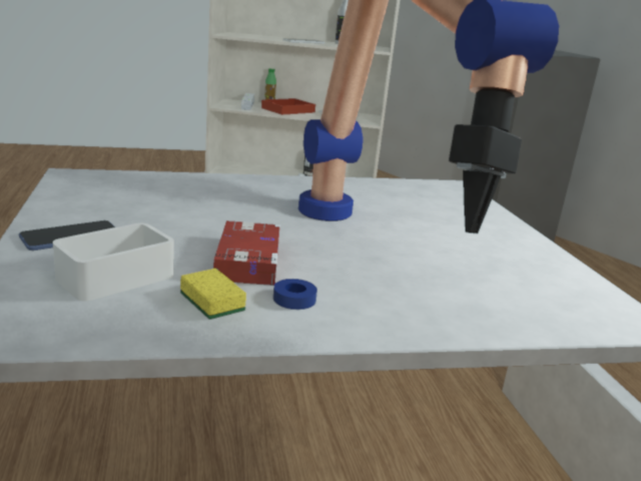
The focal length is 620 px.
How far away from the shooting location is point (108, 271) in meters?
0.86

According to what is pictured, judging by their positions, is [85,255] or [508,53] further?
[85,255]

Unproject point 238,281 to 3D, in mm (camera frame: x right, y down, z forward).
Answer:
(-125, 62, 945)

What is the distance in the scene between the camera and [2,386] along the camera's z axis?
2.10 m

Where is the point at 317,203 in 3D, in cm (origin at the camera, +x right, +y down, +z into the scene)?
(-0.5, -7.2, 123.0)

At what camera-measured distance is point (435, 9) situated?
0.86 m

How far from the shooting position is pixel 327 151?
3.917 ft

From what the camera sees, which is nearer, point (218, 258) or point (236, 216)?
point (218, 258)

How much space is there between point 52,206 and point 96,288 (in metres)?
0.40

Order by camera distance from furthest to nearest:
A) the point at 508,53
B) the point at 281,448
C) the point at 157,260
1. the point at 281,448
2. the point at 157,260
3. the point at 508,53

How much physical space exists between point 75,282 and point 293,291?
1.014 ft

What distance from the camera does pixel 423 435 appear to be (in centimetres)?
210.0

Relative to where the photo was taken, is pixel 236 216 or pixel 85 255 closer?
pixel 85 255

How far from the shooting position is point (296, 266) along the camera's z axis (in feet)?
3.37

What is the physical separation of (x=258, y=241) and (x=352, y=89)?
0.34m

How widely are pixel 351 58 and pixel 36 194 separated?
26.53 inches

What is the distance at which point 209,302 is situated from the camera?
82.5 centimetres

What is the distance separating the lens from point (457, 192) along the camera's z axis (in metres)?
1.52

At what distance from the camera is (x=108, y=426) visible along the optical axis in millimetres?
1975

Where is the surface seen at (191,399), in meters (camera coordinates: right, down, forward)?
(-0.448, 0.552, 2.148)

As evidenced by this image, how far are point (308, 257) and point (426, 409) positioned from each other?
1.36 metres

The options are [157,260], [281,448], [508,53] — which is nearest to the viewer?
[508,53]

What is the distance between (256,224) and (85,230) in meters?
0.29
